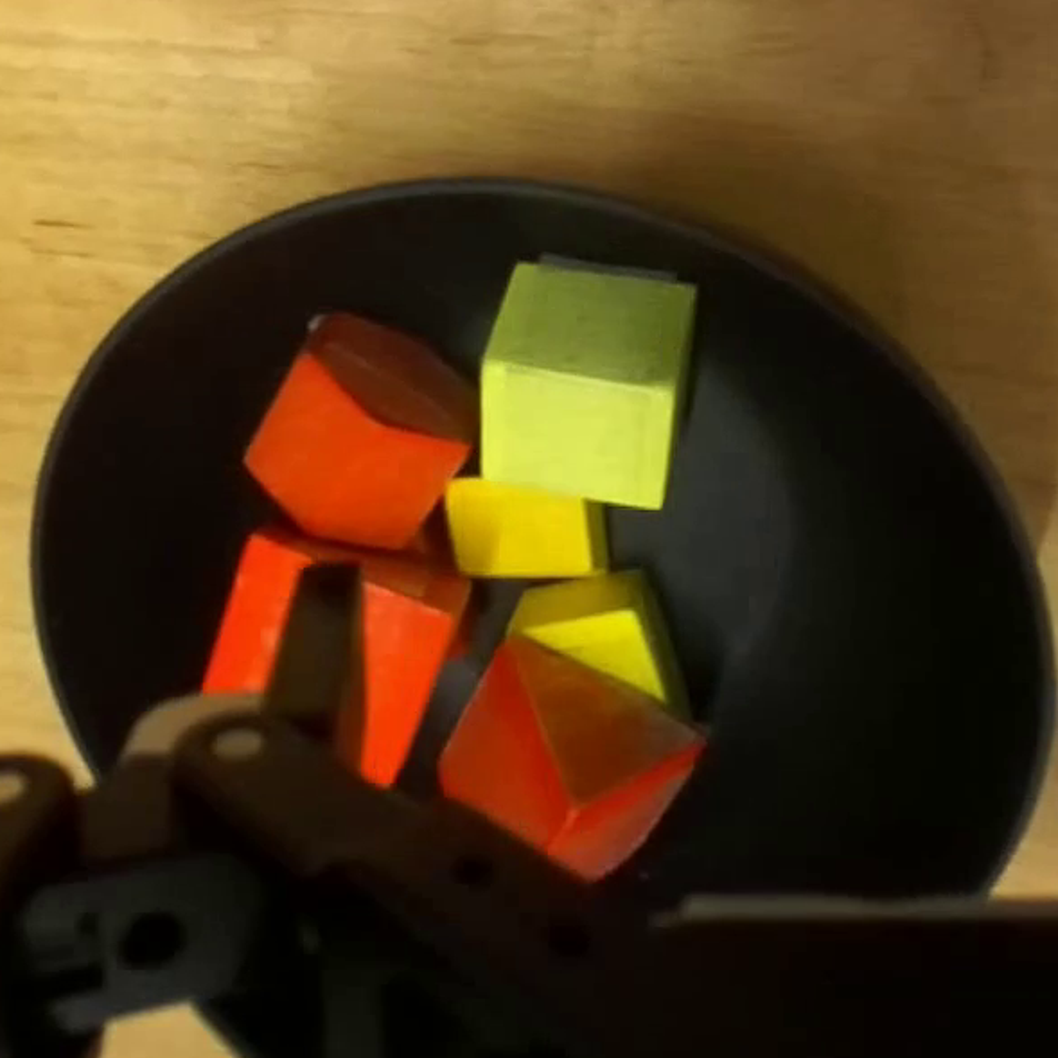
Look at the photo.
Across, is the pale yellow block at (590,390) bigger than 20 mm? Write 1 for yes and 0 for no.
1

So how far away from us is the tilted red block at (572,757) in this picture (millimeters)?
241 mm

How far is the pale yellow block at (590,390) away from the black bowl at (886,568) (millimeters)?
68 mm

